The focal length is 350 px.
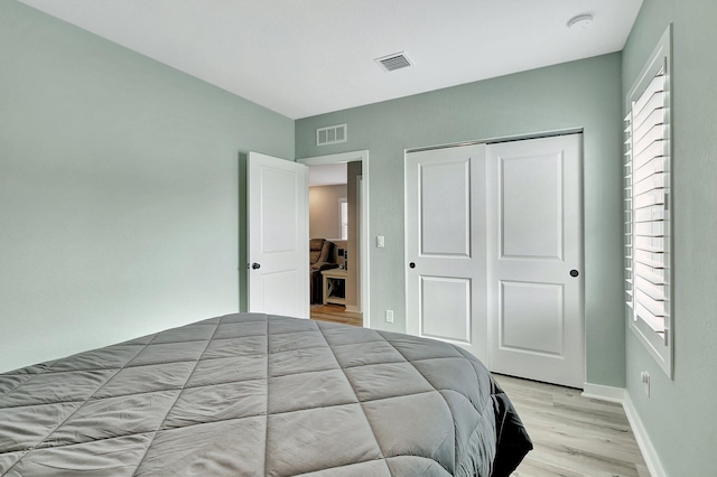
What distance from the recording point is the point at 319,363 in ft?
4.26

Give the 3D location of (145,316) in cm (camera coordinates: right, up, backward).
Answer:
(-152, -56, -249)

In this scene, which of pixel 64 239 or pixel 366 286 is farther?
pixel 366 286

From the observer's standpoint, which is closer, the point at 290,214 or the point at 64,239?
the point at 64,239

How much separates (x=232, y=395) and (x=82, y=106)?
7.17 ft

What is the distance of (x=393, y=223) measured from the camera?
3373mm

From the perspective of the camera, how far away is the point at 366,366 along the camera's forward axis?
4.17 ft

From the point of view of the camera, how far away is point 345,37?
227cm

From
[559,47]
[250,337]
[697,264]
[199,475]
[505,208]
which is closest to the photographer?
[199,475]

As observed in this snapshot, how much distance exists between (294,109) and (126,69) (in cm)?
153

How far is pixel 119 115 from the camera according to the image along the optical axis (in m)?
2.36

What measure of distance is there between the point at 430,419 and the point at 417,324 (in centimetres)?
243

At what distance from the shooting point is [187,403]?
1006mm

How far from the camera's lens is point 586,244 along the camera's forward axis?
101 inches

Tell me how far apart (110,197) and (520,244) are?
9.96ft

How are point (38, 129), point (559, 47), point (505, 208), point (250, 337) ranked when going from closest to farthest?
point (250, 337) → point (38, 129) → point (559, 47) → point (505, 208)

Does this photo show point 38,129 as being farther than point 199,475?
Yes

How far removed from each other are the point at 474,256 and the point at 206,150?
2466 mm

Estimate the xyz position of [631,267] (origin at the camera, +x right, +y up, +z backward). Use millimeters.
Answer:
(1701, -178, -2174)

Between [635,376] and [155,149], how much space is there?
142 inches

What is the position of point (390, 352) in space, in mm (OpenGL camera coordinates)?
(129, -460, -1409)

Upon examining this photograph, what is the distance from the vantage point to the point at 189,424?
2.94 feet

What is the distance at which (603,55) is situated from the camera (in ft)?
8.18
